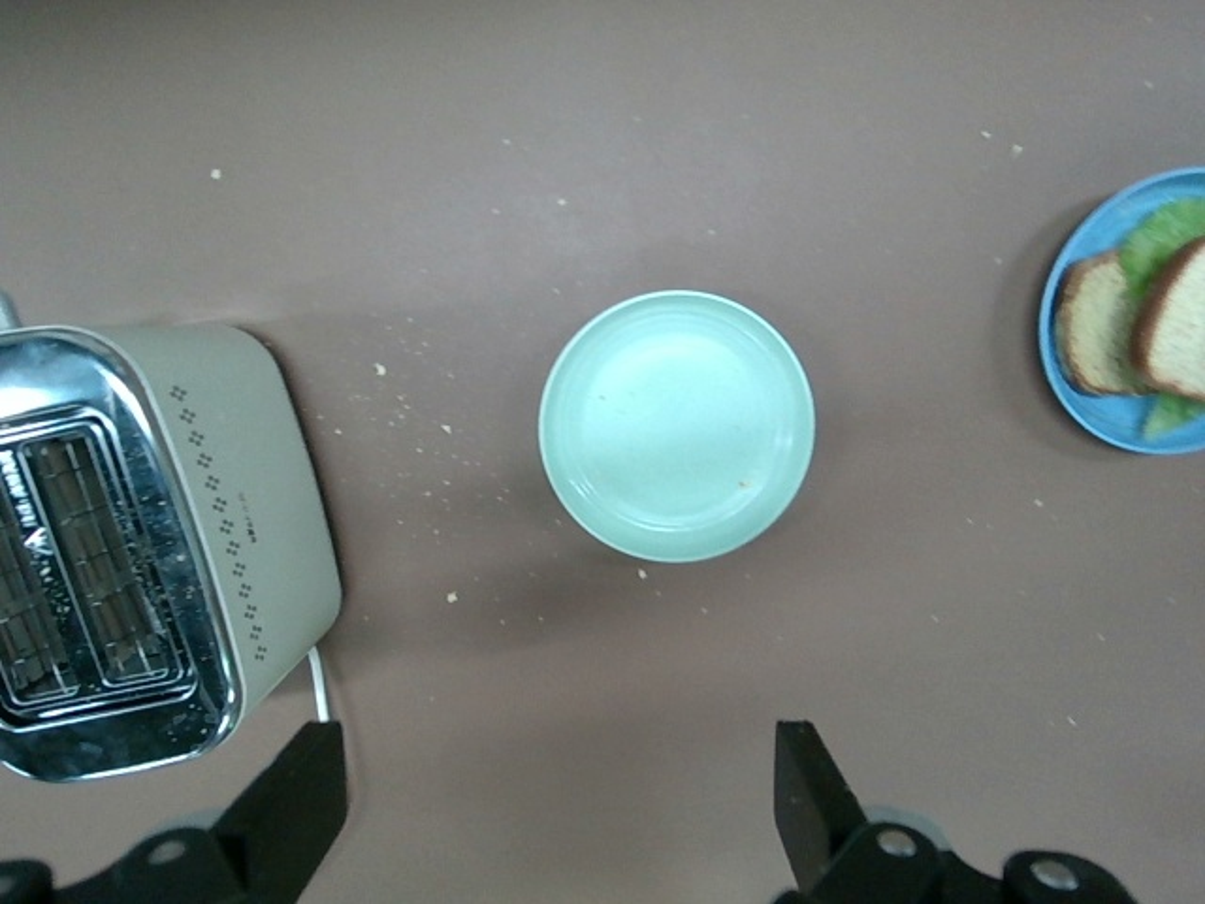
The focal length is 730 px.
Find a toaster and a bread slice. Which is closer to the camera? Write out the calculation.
Toaster: at (170, 573), depth ≈ 38.4 cm
Bread slice: at (1094, 328), depth ≈ 52.1 cm
Depths: 38.4 < 52.1
Closer: toaster
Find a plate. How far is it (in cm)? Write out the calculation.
Position in the image: (674, 405)
Edges: (555, 487), (799, 365)
Apparent size = √((799 − 555)² + (487 − 365)²) = 273 px
Actual size ≈ 19.8 cm
Distance = focal length × actual size ÷ apparent size = 730 × 19.8 ÷ 273 = 52.9 cm
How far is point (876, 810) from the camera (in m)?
0.612
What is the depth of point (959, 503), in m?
0.562
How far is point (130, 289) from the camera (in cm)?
53.3
